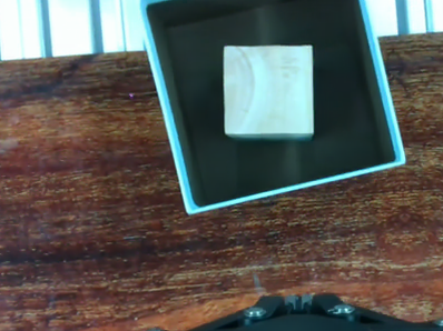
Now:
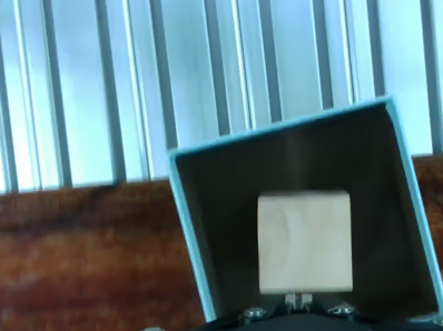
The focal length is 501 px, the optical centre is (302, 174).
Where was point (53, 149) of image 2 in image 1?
[36, 20]
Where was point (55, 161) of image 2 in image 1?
[37, 32]
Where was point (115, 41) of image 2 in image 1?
out of view
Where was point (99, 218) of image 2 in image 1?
[77, 87]
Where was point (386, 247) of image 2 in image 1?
[352, 121]
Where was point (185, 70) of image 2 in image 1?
out of view
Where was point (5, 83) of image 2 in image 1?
out of view
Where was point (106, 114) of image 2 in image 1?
out of view
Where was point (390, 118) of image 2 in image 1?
out of view
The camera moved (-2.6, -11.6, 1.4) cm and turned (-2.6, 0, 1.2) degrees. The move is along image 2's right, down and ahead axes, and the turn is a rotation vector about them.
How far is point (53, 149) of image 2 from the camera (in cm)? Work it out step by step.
Same point in image 1: (36, 20)
Lens distortion: small
Corrected for the turn = (36, 20) rotated by (2.6, 0, -1.2) degrees = (29, 0)
Parallax in y = 0 - 149 = -149 px
Pixels from centre = 0 - 174 = -174 px
Depth = (focal length × move down - pixels from centre × move ahead) / parallax = (501 × (-11.6) - (-174) × 1.4) / (-149) = (-5811.6 - (-243.6)) / (-149) = -5568 / (-149) = 37.4 cm
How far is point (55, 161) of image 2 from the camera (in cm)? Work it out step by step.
Same point in image 1: (37, 32)
Lens distortion: small
Corrected for the turn = (37, 32) rotated by (2.6, 0, -1.2) degrees = (30, 13)
Parallax in y = 13 - 161 = -148 px
Pixels from centre = 13 - 174 = -161 px
Depth = (focal length × move down - pixels from centre × move ahead) / parallax = (501 × (-11.6) - (-161) × 1.4) / (-148) = (-5811.6 - (-225.4)) / (-148) = -5586.2 / (-148) = 37.7 cm
